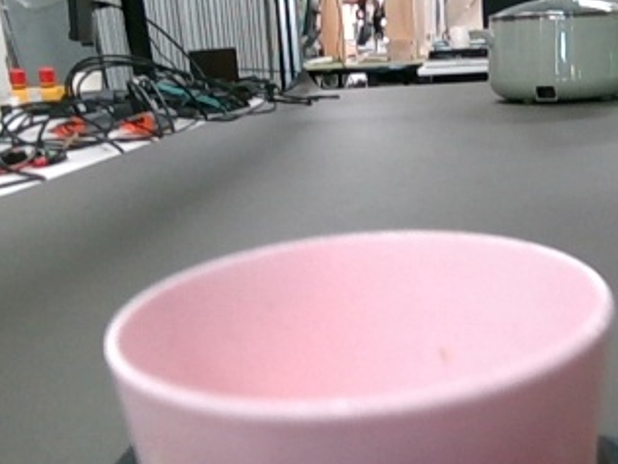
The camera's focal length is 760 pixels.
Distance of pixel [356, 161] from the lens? ~30.2 inches
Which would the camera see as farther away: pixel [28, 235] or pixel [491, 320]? Pixel [28, 235]
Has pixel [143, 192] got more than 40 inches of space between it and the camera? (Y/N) N
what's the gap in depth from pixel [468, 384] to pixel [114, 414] ~7.4 inches
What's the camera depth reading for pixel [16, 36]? ~103.7 inches
